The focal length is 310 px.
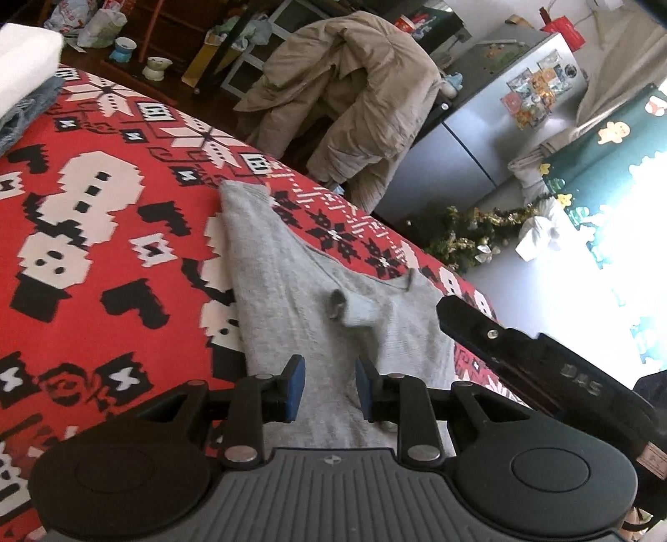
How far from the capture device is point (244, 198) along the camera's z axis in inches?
9.36

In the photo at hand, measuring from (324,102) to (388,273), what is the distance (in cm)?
77.4

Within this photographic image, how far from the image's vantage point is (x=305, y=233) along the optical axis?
309 mm

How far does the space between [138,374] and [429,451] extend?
0.15m

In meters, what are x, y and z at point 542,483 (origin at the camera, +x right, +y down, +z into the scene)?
(0.043, 0.040, 0.044)

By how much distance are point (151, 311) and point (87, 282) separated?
0.05 metres

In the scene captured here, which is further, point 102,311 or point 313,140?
point 313,140

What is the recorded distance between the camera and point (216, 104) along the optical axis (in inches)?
47.96

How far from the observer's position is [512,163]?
1.18 metres

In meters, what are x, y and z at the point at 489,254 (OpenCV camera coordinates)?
(0.747, -0.176, 1.339)

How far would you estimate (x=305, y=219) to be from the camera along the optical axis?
322 mm

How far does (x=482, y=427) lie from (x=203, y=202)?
0.809ft

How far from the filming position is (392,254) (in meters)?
0.42

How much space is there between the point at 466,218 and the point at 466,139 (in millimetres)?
394

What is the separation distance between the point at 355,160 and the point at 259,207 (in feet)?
2.46

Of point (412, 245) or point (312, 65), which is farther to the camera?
point (312, 65)

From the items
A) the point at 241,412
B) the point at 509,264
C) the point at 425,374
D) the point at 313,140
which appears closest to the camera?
the point at 241,412

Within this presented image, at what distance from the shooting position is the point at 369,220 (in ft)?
1.39

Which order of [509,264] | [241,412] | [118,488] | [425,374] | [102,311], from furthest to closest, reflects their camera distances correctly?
[509,264] → [425,374] → [102,311] → [241,412] → [118,488]

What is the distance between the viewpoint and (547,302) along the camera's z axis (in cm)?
108.5

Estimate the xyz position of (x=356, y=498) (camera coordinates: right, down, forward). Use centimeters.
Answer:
(0.4, 3.9, 4.8)

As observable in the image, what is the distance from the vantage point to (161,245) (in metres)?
0.19

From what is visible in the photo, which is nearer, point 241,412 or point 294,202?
point 241,412
